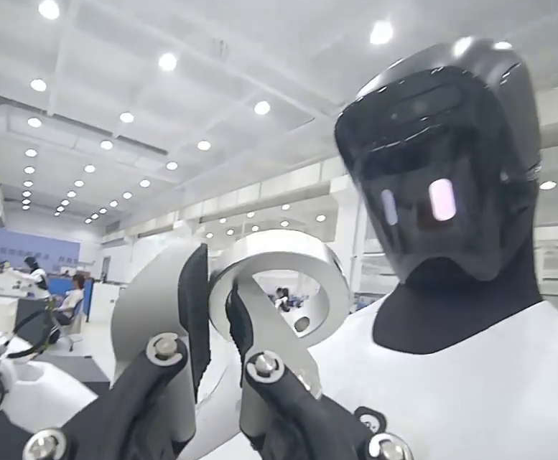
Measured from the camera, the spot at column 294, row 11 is 172.6 inches away.
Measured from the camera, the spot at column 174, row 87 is 225.9 inches away.
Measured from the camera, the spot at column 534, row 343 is 11.8 inches away.
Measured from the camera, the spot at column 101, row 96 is 232.7 inches away.
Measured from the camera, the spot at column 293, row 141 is 272.7 inches away.
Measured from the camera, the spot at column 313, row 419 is 2.9 inches away.
